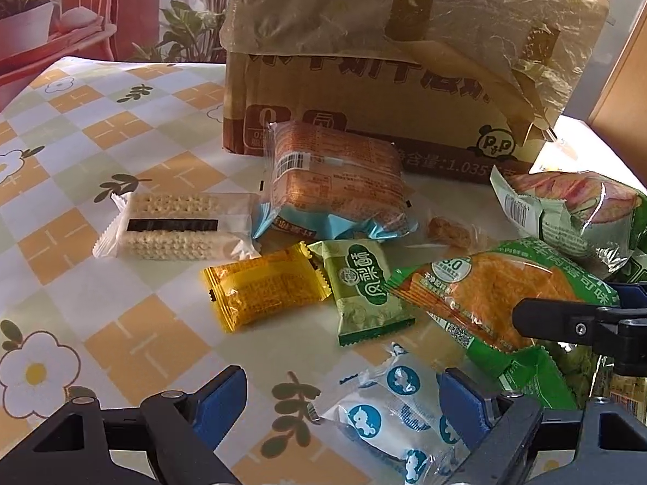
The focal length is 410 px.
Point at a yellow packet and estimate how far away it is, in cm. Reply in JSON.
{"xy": [254, 289], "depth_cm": 22.9}
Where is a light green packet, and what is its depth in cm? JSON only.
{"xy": [356, 269], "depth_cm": 24.8}
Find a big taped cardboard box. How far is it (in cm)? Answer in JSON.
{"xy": [459, 38], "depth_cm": 25.1}
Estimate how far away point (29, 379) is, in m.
0.172
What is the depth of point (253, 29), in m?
0.236
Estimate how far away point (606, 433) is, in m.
0.079
